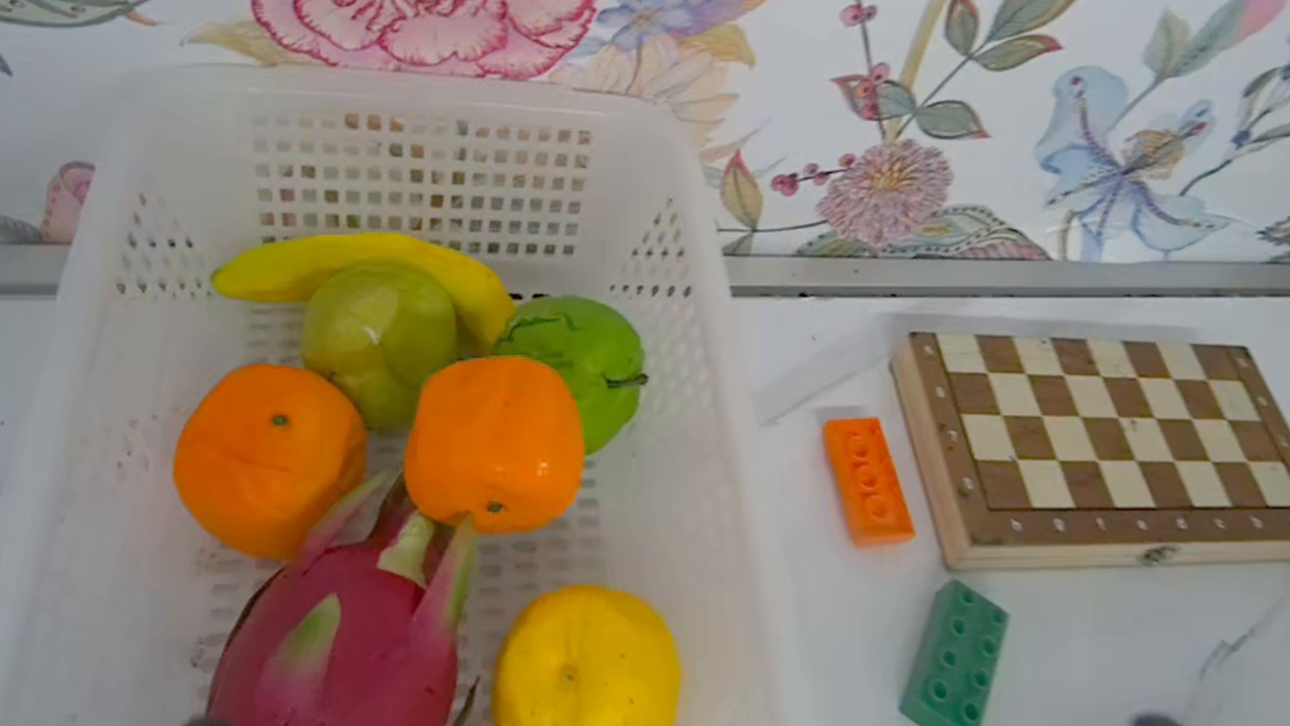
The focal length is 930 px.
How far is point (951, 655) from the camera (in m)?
0.44
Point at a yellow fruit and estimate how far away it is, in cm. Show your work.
Location: (588, 681)
Endpoints: (494, 683), (676, 712)
Size in pixels = √((676 - 494)² + (712 - 683)²) = 184 px
Actual size ≈ 6.8 cm
Depth = focal length · actual size / size in pixels = 930 · 6.8 / 184 = 34.4 cm
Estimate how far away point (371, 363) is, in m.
0.41
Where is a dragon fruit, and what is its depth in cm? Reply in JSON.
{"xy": [331, 693], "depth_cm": 30.5}
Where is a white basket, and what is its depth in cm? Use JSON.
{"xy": [121, 596], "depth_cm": 34.9}
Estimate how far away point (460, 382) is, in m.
0.37
